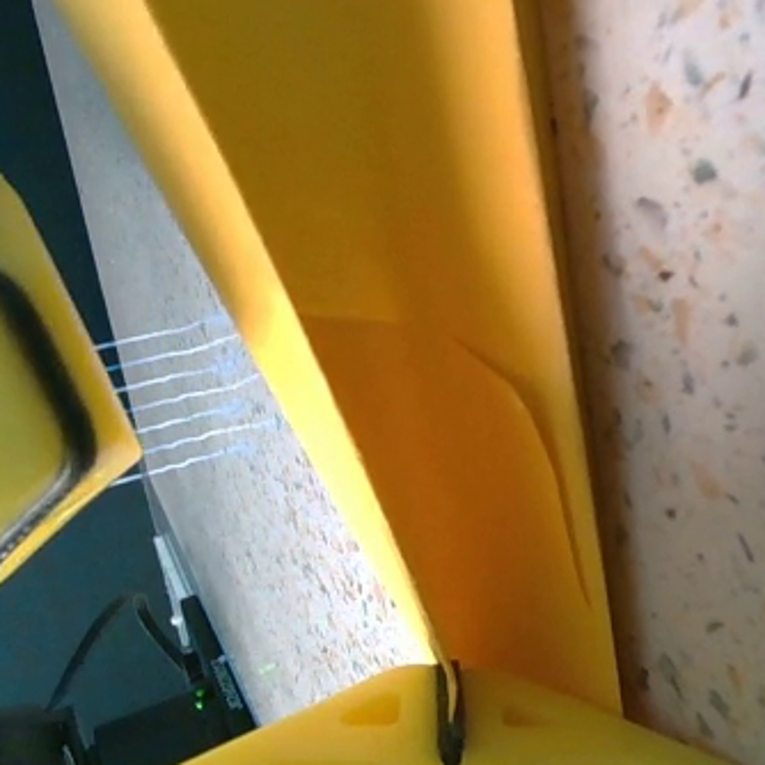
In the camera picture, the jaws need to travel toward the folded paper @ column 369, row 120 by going up.
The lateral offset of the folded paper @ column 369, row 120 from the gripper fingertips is 0.3 in left.
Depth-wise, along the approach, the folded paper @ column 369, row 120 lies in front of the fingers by 0.3 in.
